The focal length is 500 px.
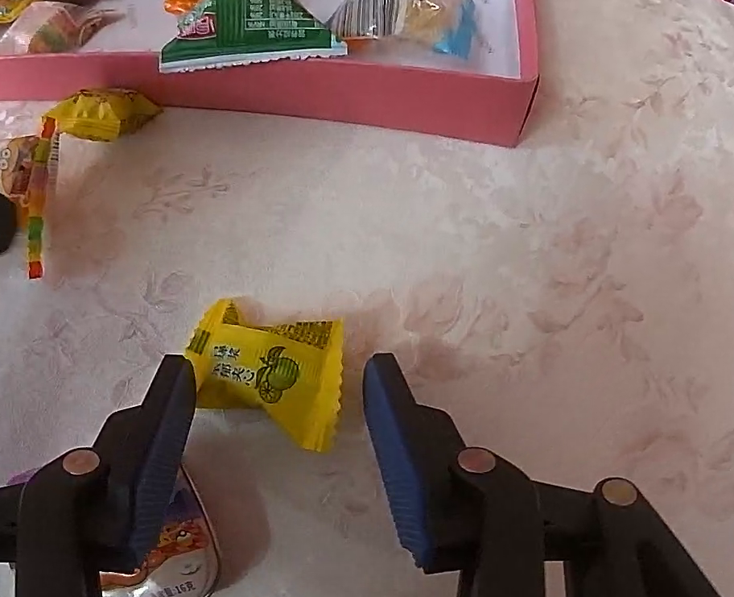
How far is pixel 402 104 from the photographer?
146mm

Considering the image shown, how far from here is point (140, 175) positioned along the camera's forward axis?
153 millimetres

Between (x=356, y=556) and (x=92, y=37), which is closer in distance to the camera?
(x=356, y=556)

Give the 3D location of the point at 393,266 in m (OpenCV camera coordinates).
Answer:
(0.008, -0.009, 0.142)

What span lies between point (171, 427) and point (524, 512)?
0.068 meters

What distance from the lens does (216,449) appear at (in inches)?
4.81

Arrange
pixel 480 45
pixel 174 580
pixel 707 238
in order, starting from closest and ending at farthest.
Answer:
pixel 174 580, pixel 707 238, pixel 480 45

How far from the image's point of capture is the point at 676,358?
132mm

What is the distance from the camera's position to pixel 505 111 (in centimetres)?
14.2

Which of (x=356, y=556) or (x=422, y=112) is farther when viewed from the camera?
(x=422, y=112)

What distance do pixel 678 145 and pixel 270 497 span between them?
187 mm

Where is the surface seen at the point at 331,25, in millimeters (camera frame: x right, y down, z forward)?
(-10, -102, 166)

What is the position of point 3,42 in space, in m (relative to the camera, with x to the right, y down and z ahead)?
(-0.160, -0.113, 0.155)

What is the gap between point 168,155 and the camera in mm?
156

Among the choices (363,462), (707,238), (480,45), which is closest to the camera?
(363,462)

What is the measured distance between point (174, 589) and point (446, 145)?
152 mm

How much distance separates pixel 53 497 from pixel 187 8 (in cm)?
18.9

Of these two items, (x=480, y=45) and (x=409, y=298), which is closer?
(x=409, y=298)

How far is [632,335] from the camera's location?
0.135 m

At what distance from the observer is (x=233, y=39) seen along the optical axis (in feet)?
0.417

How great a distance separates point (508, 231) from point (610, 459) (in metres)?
0.075

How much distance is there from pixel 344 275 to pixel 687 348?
11.2 cm

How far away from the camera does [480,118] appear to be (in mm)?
147
